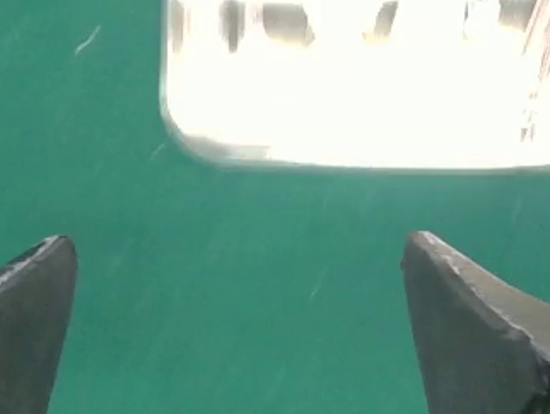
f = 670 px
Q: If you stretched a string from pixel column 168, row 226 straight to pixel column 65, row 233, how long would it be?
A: 0.051 m
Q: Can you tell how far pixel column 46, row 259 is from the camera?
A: 0.132 m
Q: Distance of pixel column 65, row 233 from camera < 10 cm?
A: no
